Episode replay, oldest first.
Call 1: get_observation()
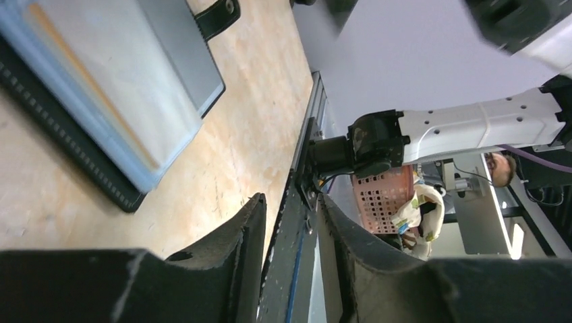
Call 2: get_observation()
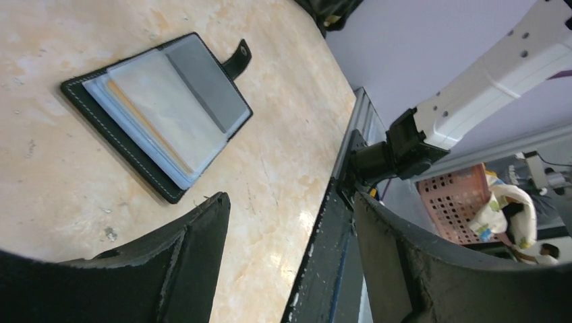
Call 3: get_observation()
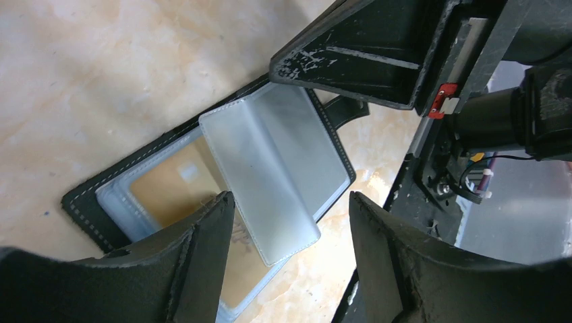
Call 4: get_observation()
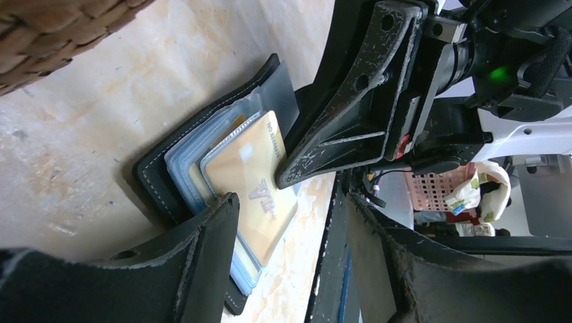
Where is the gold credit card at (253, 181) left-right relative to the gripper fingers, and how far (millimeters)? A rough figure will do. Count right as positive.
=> -21
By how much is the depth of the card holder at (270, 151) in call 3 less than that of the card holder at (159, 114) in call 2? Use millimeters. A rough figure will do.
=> 57
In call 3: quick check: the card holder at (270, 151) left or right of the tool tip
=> left
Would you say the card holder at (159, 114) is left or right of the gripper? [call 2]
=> left
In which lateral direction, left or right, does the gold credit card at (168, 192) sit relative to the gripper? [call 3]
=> left
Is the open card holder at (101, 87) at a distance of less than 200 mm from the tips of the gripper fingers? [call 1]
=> yes
